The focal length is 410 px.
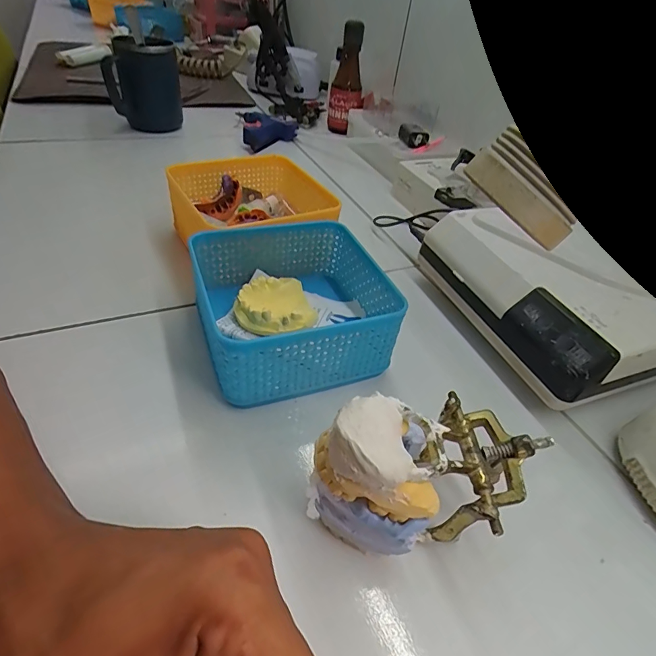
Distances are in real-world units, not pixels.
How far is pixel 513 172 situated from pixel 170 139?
0.58 m

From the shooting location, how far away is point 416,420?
214mm

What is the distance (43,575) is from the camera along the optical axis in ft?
0.45

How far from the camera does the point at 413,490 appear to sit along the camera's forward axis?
0.19 m

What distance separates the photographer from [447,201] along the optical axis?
430 millimetres

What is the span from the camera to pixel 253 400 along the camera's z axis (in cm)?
27.8

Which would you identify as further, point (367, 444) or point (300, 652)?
point (367, 444)

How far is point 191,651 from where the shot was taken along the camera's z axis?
0.421 feet

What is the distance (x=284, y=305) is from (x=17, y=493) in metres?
0.22

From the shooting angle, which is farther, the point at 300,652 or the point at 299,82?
the point at 299,82

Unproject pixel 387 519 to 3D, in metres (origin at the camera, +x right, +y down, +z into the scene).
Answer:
(0.028, 0.092, 0.197)

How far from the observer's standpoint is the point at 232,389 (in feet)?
0.88

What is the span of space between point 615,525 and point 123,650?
26.6 centimetres

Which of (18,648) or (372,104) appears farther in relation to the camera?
(372,104)

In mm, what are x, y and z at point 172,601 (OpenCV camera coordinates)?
(-49, 86, 130)

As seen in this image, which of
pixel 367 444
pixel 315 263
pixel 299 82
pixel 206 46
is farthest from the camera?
pixel 206 46

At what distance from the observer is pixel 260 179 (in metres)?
0.46

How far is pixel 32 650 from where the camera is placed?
0.12m

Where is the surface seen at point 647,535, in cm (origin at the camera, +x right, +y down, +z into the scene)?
(19.1, 12.4, 24.6)

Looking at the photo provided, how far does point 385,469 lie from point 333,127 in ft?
2.20

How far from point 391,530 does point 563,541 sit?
118 mm

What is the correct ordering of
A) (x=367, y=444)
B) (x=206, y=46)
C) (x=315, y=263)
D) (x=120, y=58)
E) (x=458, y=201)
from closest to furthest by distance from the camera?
(x=367, y=444) < (x=315, y=263) < (x=458, y=201) < (x=120, y=58) < (x=206, y=46)

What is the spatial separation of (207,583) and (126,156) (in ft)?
2.13
